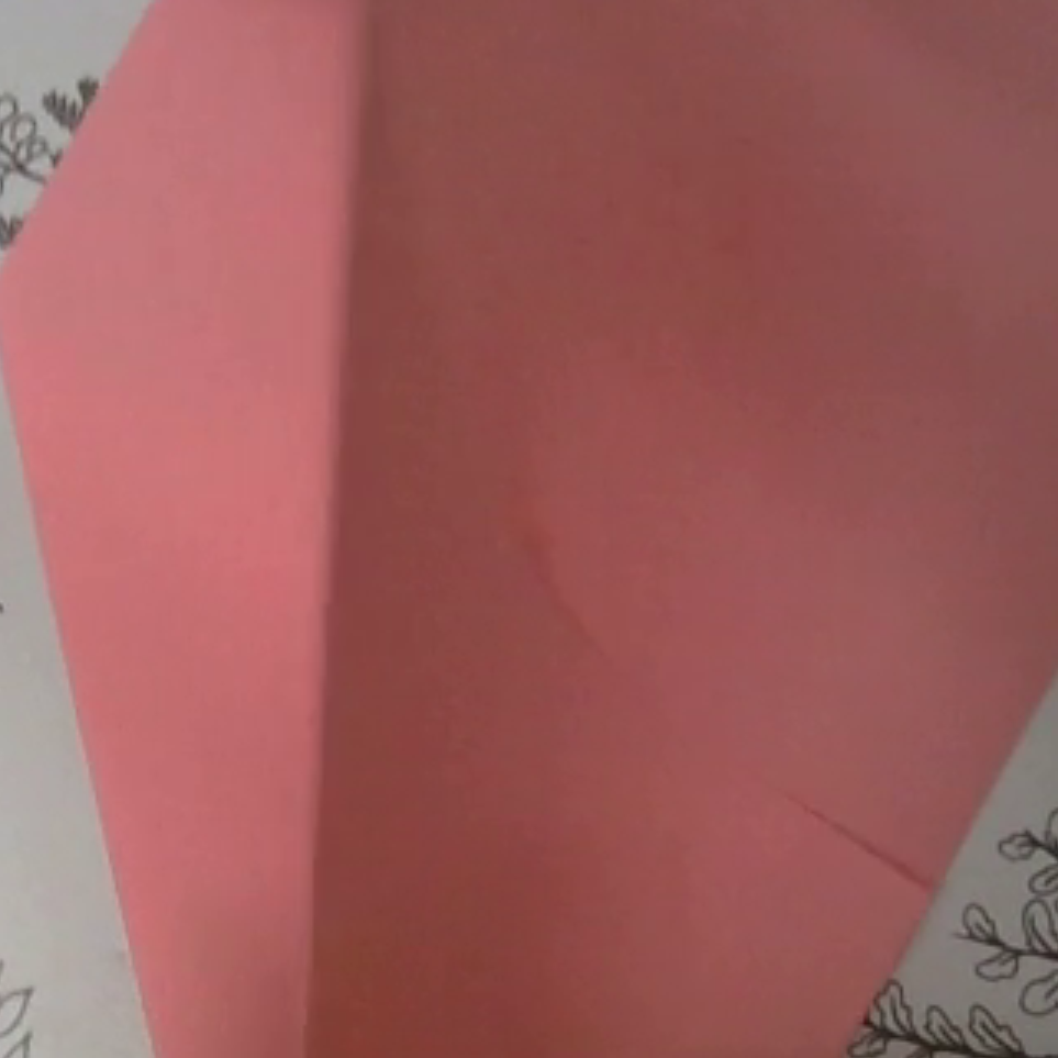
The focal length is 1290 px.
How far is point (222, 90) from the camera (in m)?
0.117
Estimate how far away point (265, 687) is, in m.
0.111
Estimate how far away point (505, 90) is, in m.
0.115
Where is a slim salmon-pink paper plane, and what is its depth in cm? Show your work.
Pixel: (608, 377)
Edges: (10, 257), (986, 788)
Size in pixels = √((986 - 10)² + (788 - 257)²) = 1111 px
Real size ≈ 9.8 cm
Depth = focal length × real size / size in pixels = 1290 × 9.8 / 1111 = 11.4 cm
